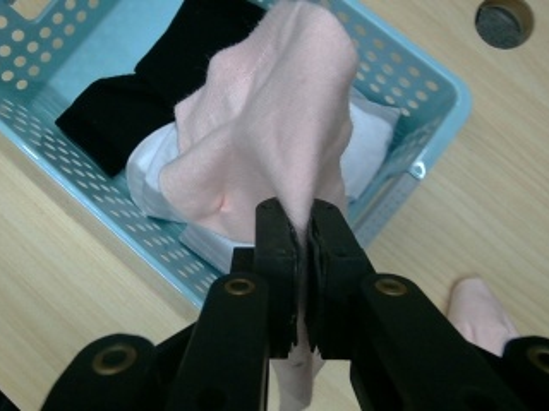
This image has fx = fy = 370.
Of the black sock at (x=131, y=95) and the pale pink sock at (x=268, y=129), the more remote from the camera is the black sock.
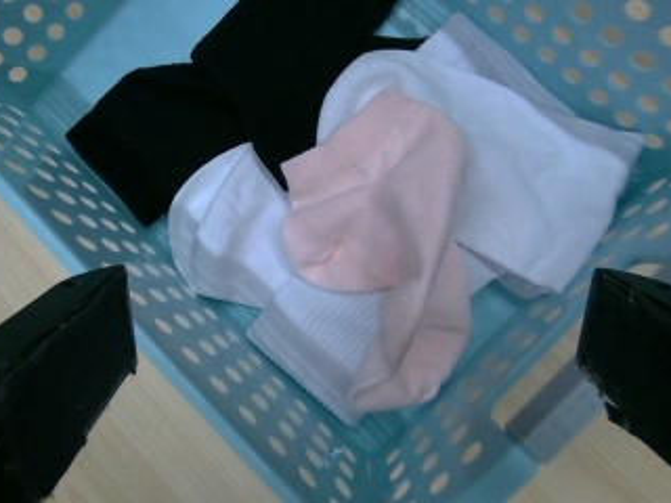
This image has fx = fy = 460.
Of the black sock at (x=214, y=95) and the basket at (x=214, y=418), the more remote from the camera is the black sock.
